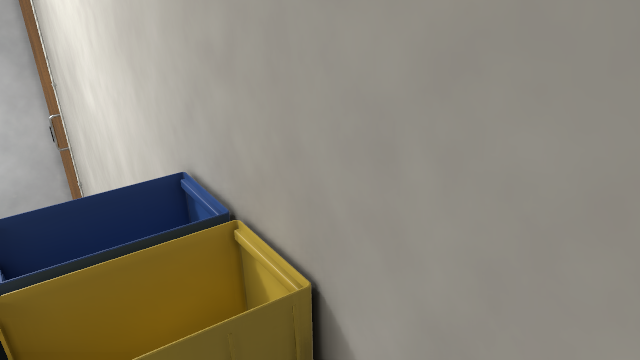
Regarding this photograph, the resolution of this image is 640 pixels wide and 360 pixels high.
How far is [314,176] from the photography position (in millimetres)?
389

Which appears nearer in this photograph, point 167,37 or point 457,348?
point 457,348

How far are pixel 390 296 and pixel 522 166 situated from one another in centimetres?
15.1

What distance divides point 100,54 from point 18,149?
71.08 inches

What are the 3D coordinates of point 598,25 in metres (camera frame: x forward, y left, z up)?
(0.182, -0.099, 0.055)

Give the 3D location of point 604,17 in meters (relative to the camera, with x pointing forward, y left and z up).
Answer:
(0.180, -0.100, 0.057)

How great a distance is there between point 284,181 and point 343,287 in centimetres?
10.4

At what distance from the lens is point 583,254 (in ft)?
0.69

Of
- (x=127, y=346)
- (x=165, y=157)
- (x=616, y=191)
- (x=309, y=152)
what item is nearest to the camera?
(x=616, y=191)

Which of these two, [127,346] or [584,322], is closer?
[584,322]

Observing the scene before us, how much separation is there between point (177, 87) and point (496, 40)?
18.87 inches

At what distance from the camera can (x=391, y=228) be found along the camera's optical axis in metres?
0.32

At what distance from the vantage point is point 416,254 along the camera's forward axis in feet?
1.01

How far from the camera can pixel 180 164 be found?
0.71 m

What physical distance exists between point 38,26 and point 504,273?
6.411 ft

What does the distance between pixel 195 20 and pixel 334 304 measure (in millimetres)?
312

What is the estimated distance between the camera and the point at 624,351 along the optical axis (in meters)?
0.21

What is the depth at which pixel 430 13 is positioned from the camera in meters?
0.25

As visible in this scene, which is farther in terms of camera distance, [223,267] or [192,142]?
[192,142]

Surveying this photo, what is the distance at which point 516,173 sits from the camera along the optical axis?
0.23 metres

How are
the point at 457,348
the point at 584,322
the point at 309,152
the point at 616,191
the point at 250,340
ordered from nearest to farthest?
the point at 616,191 → the point at 584,322 → the point at 457,348 → the point at 309,152 → the point at 250,340

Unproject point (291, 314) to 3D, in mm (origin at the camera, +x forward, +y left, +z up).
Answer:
(428, 24, -113)

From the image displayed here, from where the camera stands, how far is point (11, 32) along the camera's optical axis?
2.31m
